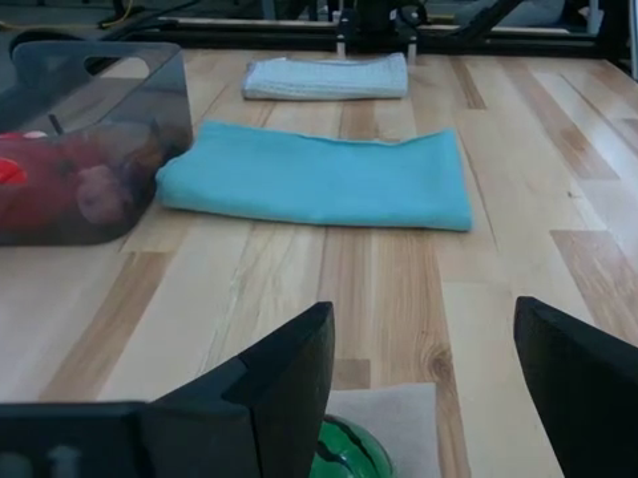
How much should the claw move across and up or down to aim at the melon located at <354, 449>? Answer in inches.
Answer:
0.7 to the left, 1.7 down
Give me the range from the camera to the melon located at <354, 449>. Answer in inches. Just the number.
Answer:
4.9
